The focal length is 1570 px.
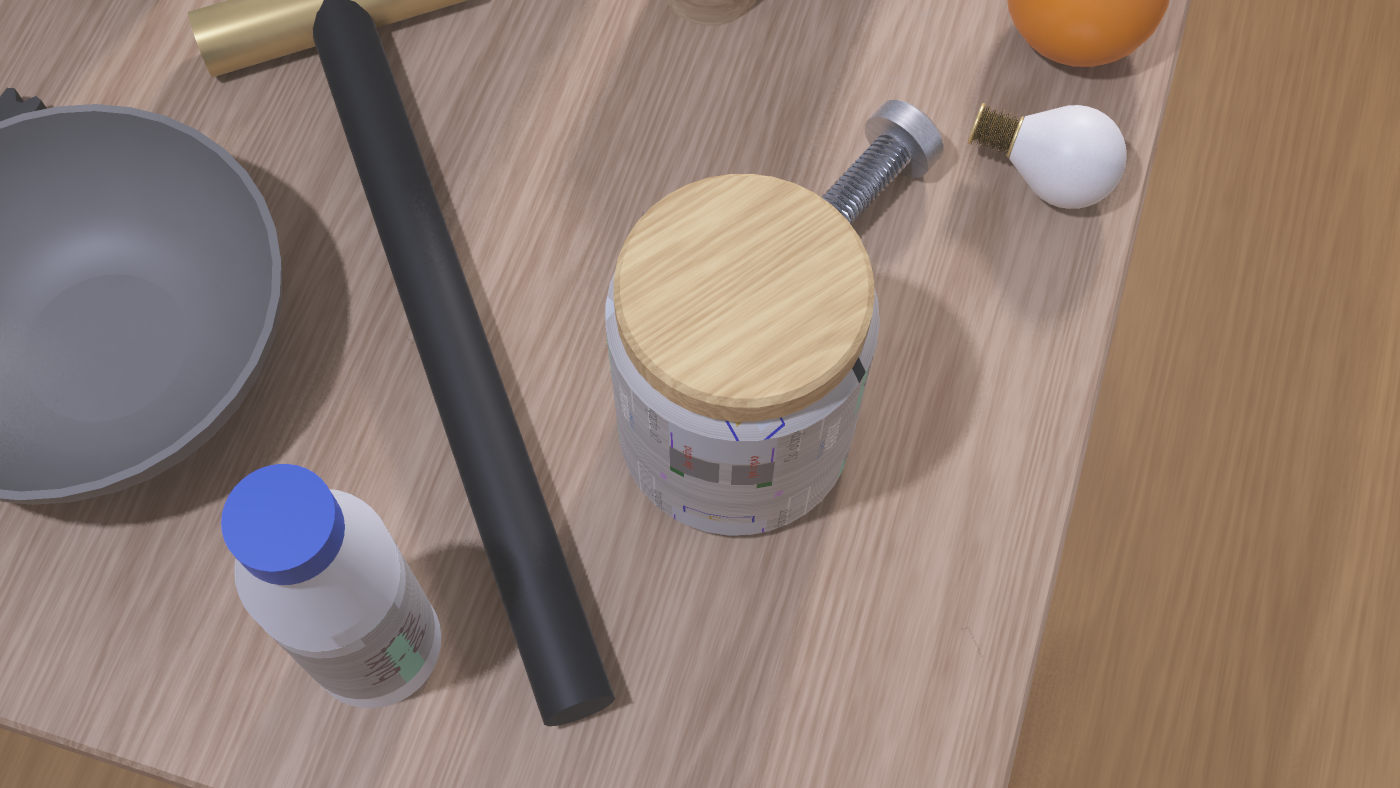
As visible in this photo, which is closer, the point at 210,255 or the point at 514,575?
the point at 514,575

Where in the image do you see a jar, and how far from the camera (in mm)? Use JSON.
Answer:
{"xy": [740, 351], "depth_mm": 456}

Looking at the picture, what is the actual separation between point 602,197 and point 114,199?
0.18 metres

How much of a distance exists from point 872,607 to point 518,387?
152mm

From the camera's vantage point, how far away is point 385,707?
53.4 centimetres

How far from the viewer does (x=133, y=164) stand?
585 millimetres

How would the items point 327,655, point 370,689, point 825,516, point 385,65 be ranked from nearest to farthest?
point 327,655 < point 370,689 < point 825,516 < point 385,65

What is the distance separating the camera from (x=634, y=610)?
0.55 metres

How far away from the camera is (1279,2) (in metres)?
1.73

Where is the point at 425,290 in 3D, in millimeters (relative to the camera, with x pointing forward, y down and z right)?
(567, -37, -99)

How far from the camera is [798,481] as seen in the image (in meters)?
0.51

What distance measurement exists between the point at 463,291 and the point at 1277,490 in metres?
1.14

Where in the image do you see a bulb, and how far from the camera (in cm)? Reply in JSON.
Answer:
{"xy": [1059, 151], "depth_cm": 57.9}

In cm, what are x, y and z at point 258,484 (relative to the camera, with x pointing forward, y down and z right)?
(41.9, 2.4, -11.8)

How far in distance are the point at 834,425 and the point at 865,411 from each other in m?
0.09

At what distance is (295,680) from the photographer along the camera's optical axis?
1.762ft

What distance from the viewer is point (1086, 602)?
1464mm

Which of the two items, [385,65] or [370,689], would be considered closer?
[370,689]

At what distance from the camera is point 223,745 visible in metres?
0.53
